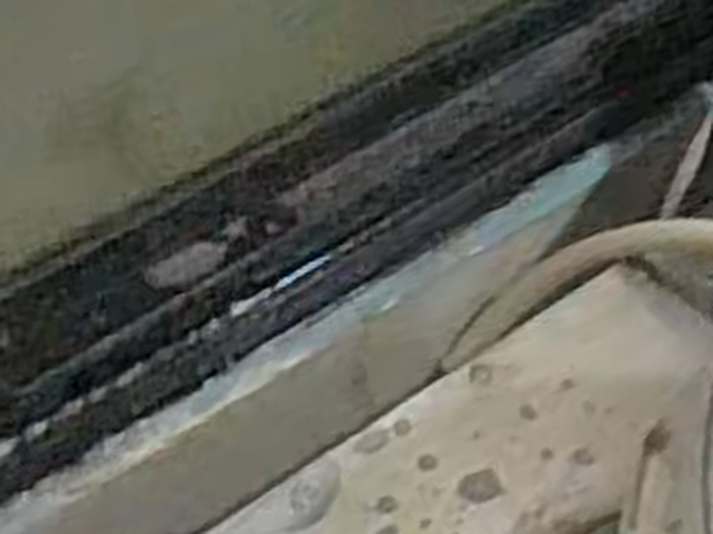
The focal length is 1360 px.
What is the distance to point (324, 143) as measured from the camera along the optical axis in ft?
2.52

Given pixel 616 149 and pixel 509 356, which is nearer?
pixel 509 356

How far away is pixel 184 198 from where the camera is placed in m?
0.74

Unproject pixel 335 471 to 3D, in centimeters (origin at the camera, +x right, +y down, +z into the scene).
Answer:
(-1.1, 10.9, 72.1)

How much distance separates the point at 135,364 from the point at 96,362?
2.3 cm

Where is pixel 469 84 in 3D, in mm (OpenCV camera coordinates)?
(66, -106, 791)

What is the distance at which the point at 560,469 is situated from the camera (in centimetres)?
71.4

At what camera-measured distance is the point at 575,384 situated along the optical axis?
74.0 centimetres

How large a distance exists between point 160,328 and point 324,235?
10.8 cm

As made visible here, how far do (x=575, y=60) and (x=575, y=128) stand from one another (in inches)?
1.75

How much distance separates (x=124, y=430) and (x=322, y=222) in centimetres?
16.1

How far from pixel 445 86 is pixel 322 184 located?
0.09 meters

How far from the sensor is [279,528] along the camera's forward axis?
0.70 meters

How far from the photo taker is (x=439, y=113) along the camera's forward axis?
2.592 feet

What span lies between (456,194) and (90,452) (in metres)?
0.26

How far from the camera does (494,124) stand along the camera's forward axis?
0.81 metres

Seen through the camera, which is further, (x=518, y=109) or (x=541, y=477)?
(x=518, y=109)

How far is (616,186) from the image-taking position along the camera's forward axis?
1.00 meters

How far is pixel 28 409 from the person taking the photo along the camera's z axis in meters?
0.71

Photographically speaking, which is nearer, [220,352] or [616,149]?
[220,352]

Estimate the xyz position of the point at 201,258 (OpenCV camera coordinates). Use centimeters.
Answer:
(-8.5, -0.4, 75.3)
